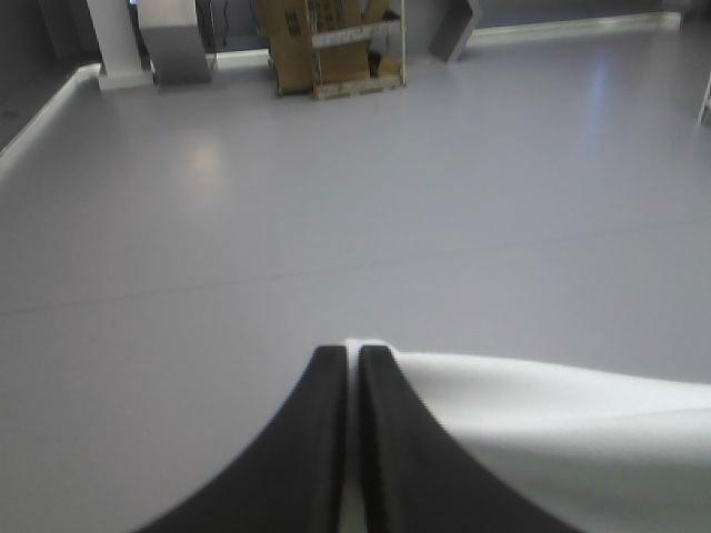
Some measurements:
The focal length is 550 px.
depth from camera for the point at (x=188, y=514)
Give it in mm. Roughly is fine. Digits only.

61

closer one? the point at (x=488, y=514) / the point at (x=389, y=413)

point at (x=488, y=514)

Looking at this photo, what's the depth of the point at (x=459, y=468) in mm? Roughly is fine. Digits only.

73

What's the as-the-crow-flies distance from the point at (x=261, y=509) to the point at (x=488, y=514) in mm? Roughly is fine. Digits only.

25

